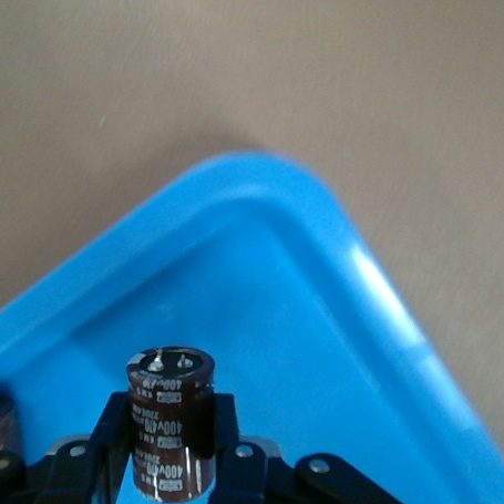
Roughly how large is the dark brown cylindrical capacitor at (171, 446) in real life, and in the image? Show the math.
Actual size ≈ 4.9 cm
Opposite edges: (171, 347), (171, 502)
Apparent size = 502 - 347 = 155 px
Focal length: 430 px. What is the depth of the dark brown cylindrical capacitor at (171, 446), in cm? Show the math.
Distance from the camera = focal length × actual size / apparent size = 430 × 4.9 / 155 = 13.6 cm
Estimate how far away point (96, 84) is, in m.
0.171
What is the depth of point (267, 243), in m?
0.173
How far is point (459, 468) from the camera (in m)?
0.159
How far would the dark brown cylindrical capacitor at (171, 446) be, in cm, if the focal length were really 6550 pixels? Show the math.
Distance from the camera = focal length × actual size / apparent size = 6550 × 4.9 / 155 = 207.1 cm
